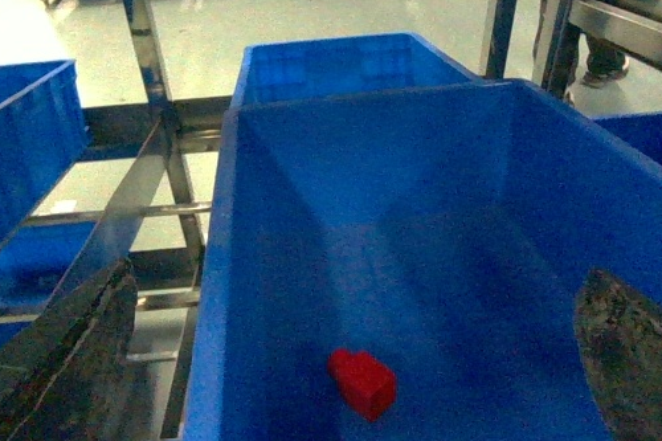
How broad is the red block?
4.0 cm
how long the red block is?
6.1 cm
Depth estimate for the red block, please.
41.2 cm
